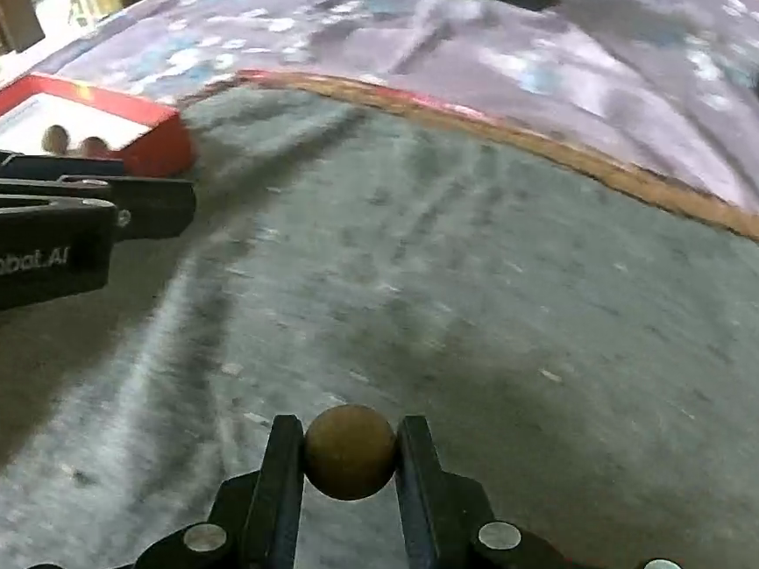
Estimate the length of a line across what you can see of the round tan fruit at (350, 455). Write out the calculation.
Physical size ~ 2.1 cm
Edge pixels: (349, 501), (352, 404)
Apparent size = sqrt((352 - 349)**2 + (501 - 404)**2) = 97 px
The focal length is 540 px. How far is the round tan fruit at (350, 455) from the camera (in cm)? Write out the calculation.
Distance = focal length * physical size / apparent size = 540 * 2.1 / 97 = 11.7 cm
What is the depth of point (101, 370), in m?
0.20
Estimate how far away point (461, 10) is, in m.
0.36
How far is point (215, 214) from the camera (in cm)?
24.4
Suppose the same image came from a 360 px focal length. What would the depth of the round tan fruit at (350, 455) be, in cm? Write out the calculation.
Distance = focal length * physical size / apparent size = 360 * 2.1 / 97 = 7.8 cm
